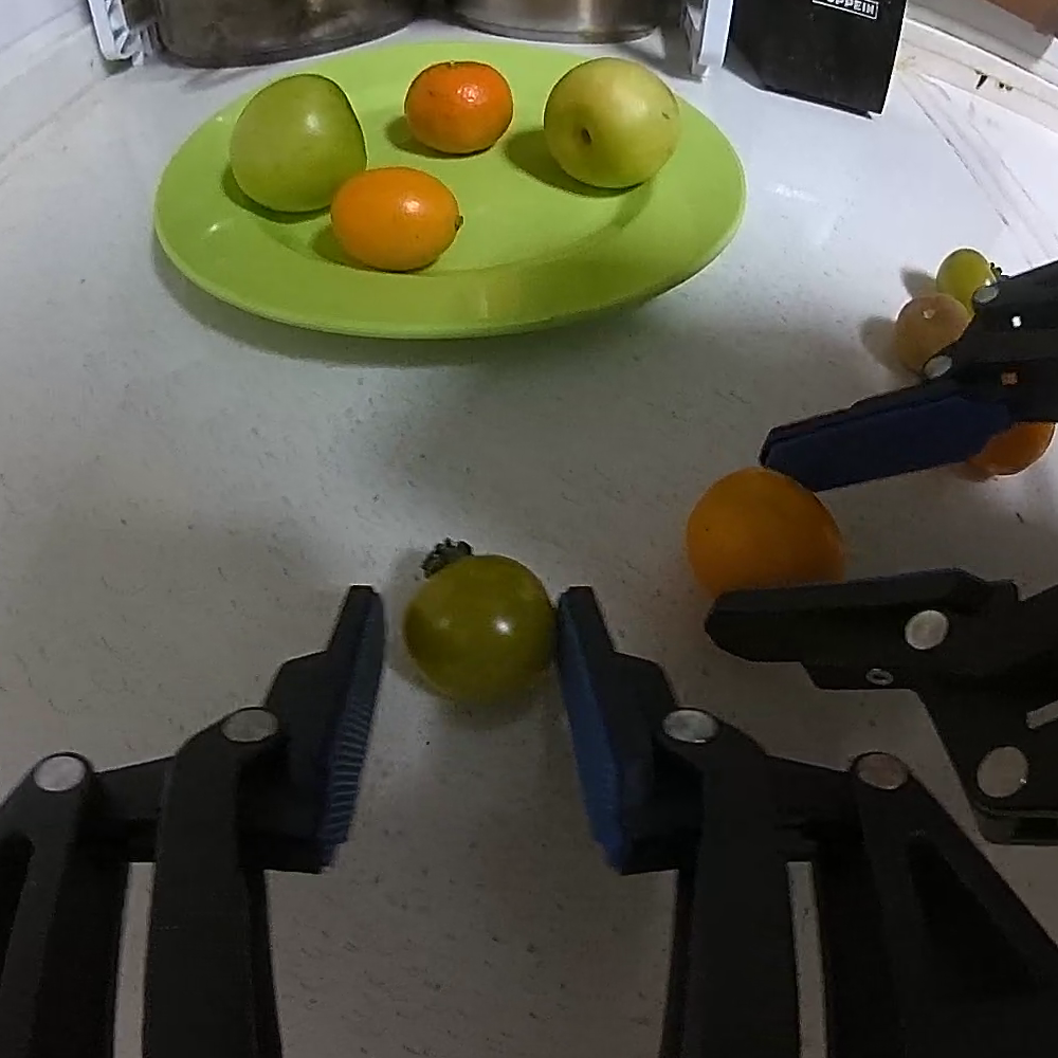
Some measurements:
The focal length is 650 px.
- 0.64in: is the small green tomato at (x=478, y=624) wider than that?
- yep
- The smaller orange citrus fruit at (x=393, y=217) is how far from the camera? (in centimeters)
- ~17.9cm
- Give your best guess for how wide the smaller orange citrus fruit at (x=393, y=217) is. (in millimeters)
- ~39mm
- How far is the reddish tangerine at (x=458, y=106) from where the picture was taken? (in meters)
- ~0.223m
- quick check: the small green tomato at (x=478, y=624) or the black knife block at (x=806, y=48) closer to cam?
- the small green tomato
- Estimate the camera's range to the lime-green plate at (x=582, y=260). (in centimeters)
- ~18.8cm
